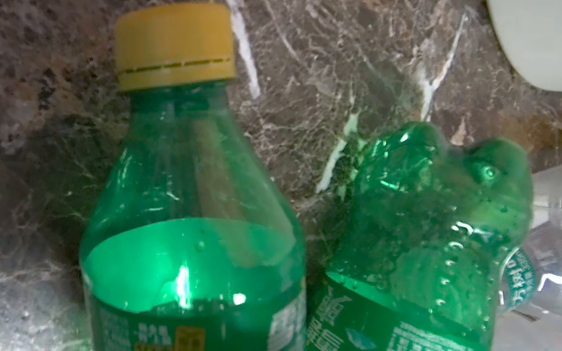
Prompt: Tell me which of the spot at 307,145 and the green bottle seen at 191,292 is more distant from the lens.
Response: spot at 307,145

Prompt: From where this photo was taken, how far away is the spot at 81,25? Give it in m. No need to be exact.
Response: 0.11

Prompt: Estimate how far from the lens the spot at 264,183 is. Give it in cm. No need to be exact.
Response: 11

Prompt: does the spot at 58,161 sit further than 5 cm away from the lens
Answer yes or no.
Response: Yes.

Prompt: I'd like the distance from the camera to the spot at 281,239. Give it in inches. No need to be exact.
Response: 4

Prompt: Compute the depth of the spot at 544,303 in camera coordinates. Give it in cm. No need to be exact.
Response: 25

